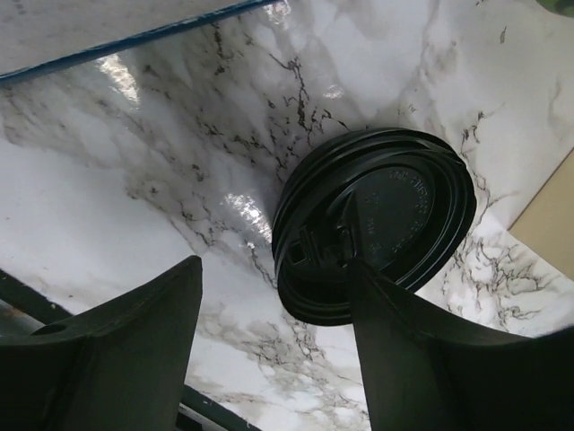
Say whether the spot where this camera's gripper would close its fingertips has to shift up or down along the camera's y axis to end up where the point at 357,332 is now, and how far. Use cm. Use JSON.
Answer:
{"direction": "down", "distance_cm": 2.2}

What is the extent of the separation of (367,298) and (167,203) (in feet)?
0.321

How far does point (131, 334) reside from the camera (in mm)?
82

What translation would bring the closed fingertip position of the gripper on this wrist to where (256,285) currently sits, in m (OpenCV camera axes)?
(-0.012, 0.017, 0.041)

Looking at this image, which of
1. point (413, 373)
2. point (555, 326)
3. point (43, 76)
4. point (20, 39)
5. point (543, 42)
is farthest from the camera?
point (555, 326)

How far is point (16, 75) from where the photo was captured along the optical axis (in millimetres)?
96

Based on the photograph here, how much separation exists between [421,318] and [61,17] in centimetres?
11.8

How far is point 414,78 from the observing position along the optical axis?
149 mm

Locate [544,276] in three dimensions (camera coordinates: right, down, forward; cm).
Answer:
(17.1, 3.8, 23.2)

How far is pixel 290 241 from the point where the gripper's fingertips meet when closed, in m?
0.015

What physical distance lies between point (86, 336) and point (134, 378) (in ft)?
0.075

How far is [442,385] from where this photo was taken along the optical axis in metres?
0.056

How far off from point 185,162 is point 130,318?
0.269 feet

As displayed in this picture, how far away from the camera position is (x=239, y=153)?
0.152 metres

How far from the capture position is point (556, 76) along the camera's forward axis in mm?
161

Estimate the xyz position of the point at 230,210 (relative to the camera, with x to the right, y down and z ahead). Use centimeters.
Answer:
(-2.8, -0.4, 16.5)

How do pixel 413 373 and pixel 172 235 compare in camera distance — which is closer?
pixel 413 373

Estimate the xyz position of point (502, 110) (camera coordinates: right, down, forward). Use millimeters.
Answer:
(101, -51, 164)

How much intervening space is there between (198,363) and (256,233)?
0.098 metres

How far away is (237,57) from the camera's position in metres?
0.133

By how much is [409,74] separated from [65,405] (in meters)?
0.157

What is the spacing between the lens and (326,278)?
0.169 meters

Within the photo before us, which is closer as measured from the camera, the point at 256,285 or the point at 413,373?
the point at 413,373

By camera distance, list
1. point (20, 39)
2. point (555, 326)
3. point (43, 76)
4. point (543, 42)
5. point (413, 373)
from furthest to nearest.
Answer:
1. point (555, 326)
2. point (543, 42)
3. point (43, 76)
4. point (20, 39)
5. point (413, 373)

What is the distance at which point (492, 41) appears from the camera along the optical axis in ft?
0.483

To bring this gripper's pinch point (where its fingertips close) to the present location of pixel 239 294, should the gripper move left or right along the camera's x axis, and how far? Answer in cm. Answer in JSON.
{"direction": "left", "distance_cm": 2.1}

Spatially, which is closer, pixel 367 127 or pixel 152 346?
pixel 152 346
